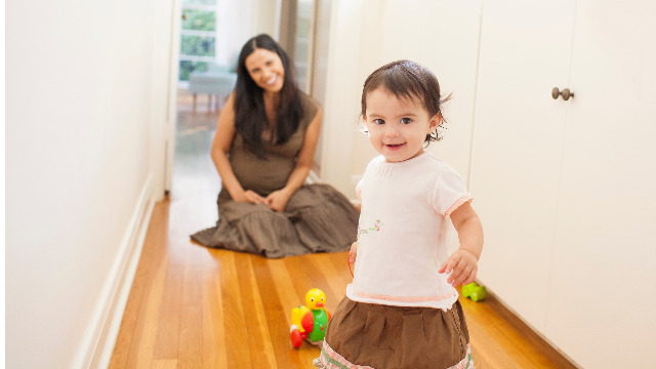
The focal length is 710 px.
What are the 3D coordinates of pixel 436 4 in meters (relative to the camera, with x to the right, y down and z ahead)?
(0.41, -0.69, 2.70)

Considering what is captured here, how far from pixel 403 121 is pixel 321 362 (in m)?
0.51

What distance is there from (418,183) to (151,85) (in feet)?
8.36

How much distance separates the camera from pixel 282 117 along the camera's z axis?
315 cm

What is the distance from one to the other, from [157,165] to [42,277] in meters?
2.58

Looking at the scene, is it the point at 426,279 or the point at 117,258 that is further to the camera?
the point at 117,258

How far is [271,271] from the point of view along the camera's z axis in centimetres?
259

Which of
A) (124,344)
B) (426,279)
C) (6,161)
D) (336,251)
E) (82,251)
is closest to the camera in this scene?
(6,161)

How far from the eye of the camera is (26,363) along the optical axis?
106cm

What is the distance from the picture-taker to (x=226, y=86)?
31.4ft

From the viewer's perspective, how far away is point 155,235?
302 centimetres

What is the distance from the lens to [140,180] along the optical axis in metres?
3.12

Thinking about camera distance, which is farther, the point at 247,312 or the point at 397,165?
the point at 247,312

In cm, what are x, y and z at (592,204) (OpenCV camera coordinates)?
(61, 5, 163)

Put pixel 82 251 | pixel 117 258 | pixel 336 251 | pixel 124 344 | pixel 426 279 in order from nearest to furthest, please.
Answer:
pixel 426 279, pixel 82 251, pixel 124 344, pixel 117 258, pixel 336 251

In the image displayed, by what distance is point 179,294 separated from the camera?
7.51 ft

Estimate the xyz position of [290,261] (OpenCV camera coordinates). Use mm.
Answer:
(-144, 297, 2723)

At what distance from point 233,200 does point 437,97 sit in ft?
6.45

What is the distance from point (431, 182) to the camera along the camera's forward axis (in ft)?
4.18

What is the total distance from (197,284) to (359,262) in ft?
3.84

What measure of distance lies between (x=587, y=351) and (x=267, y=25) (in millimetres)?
7505

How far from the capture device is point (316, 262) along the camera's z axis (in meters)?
2.72

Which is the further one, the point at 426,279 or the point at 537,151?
the point at 537,151
